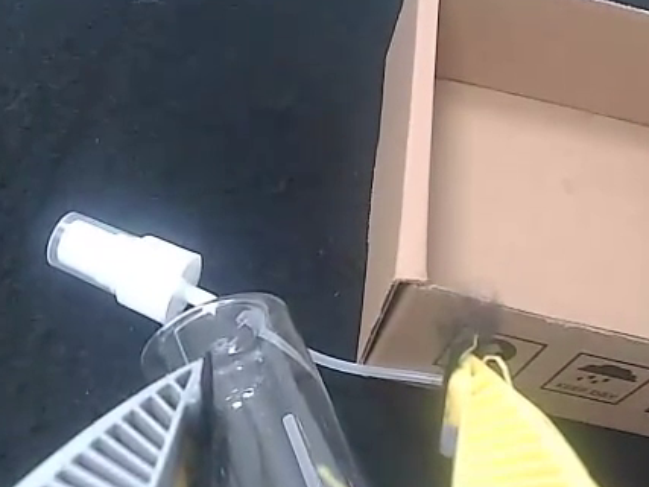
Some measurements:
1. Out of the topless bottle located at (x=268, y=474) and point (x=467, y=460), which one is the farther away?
topless bottle located at (x=268, y=474)
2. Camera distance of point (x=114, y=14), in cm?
30.2
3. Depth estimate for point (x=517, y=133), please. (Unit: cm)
30.1
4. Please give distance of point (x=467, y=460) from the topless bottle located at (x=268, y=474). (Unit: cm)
5.7
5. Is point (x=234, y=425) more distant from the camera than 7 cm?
Yes
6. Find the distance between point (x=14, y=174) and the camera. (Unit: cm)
24.1
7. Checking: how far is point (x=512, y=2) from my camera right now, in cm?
28.1
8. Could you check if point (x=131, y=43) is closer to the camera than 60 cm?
Yes
